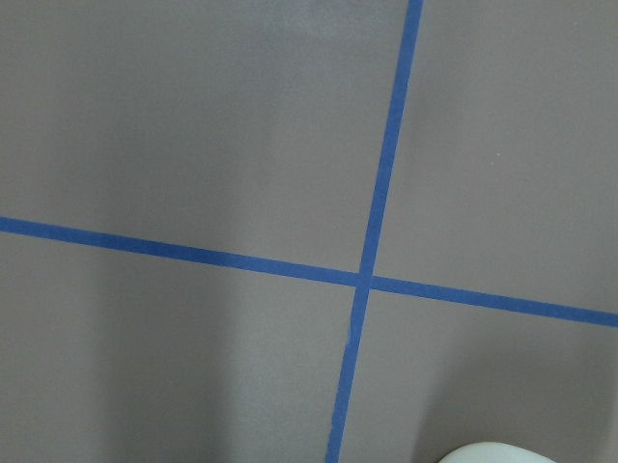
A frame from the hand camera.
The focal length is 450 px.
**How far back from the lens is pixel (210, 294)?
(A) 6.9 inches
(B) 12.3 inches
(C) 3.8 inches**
(B)

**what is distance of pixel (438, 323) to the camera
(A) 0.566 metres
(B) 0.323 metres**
(B)

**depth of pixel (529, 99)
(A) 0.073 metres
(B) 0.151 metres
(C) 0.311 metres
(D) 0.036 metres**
(C)

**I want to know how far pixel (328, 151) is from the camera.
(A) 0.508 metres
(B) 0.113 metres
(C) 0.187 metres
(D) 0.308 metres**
(D)

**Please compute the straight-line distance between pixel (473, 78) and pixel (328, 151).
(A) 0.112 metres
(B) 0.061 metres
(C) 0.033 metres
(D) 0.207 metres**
(A)

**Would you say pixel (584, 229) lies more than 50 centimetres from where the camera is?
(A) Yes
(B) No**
(B)

